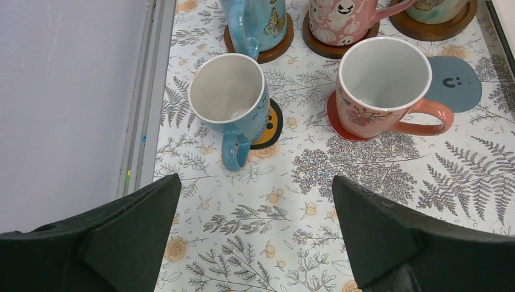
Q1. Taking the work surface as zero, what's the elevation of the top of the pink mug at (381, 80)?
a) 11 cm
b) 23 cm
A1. a) 11 cm

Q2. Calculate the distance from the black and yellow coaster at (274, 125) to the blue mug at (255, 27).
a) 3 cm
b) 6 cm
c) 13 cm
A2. c) 13 cm

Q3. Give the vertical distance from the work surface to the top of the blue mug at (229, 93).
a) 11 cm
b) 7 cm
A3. a) 11 cm

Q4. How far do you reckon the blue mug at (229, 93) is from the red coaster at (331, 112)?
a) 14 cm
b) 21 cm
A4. a) 14 cm

